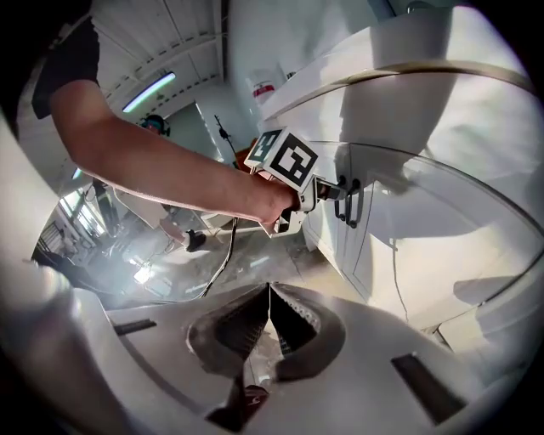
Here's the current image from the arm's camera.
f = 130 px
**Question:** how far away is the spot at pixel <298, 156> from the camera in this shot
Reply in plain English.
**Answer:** Seen from the camera, the spot at pixel <298, 156> lies at a depth of 154 mm.

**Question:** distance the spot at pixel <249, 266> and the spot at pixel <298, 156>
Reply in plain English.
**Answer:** The distance of the spot at pixel <249, 266> from the spot at pixel <298, 156> is about 867 mm.

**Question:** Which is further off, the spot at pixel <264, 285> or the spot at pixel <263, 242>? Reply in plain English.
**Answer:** Checking the spot at pixel <264, 285> against the spot at pixel <263, 242>, the farther from the camera turns out to be the spot at pixel <263, 242>.

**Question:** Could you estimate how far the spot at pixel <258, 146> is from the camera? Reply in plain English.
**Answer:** From the viewpoint of this photo, the spot at pixel <258, 146> is 177 mm away.

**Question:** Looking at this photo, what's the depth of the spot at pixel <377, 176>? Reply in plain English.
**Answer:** The camera sees the spot at pixel <377, 176> at a depth of 160 mm.

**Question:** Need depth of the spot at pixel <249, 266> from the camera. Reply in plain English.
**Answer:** The camera depth at the spot at pixel <249, 266> is 887 mm.

